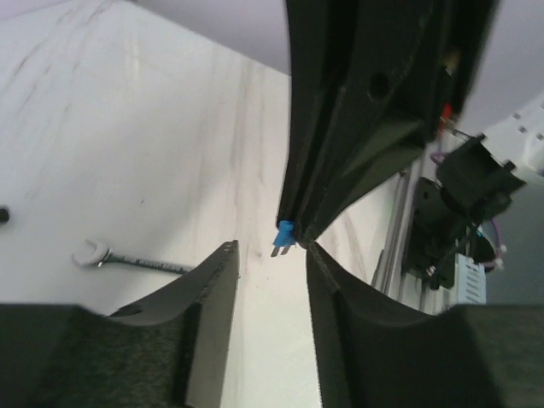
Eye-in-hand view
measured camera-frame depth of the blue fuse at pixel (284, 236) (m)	0.159
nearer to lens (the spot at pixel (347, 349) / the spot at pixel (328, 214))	spot at pixel (347, 349)
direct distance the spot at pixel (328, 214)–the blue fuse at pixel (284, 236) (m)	0.023
